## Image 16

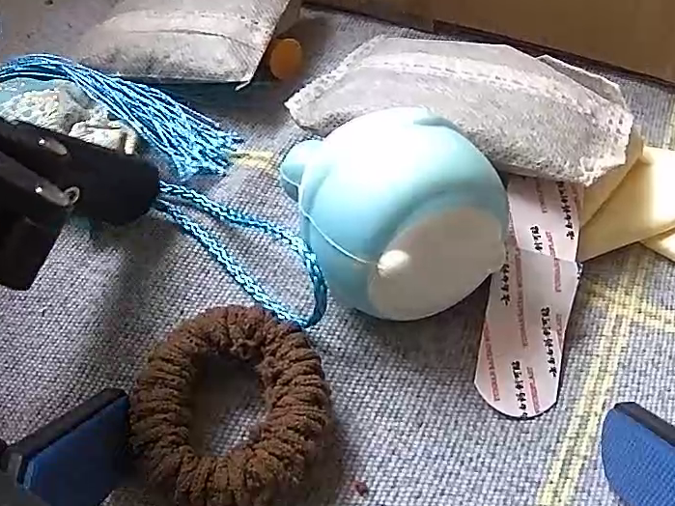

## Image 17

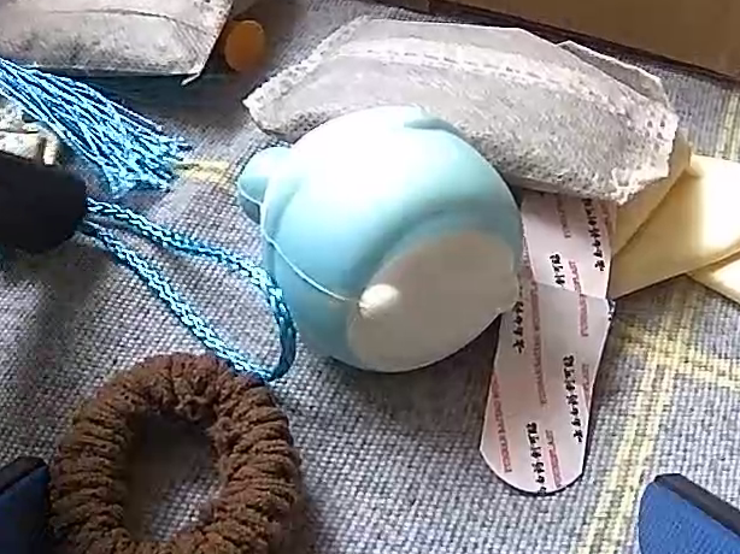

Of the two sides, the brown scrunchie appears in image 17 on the left.
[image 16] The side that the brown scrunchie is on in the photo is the left.
